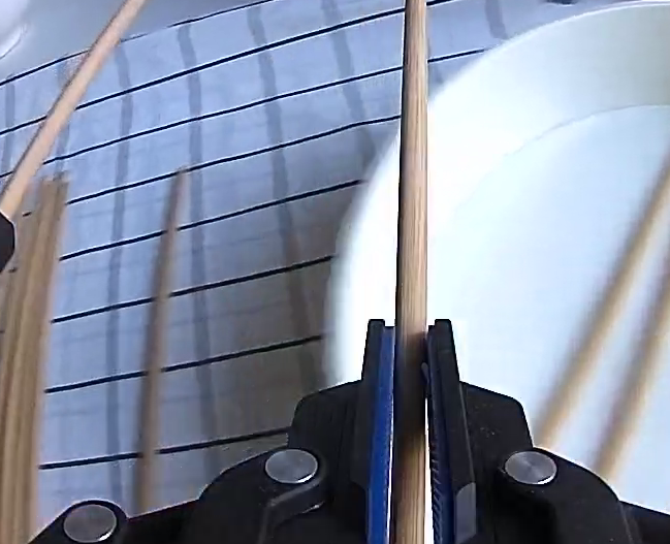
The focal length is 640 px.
**depth from camera for the white basin at (609,72)**
Approx. 26.2 cm.

**Straight-line distance, the white basin at (609,72) to the surface at (353,86)?**
Approx. 14.9 cm.

**When you look at this photo, can you tell me which of the two, the surface at (531,496) or the surface at (498,98), is positioned farther away from the camera that took it?**
The surface at (498,98).

**Which is the far one, the surface at (353,86) or the surface at (582,125)?**
The surface at (353,86).

**Give me the range from the camera to the surface at (245,349).**
Approx. 28.3 cm.

**distance from camera to the surface at (294,12)?**
Approx. 36.6 cm.

**Tell me if the surface at (103,331) is beyond 71 cm from the camera. (yes/no)**
No.

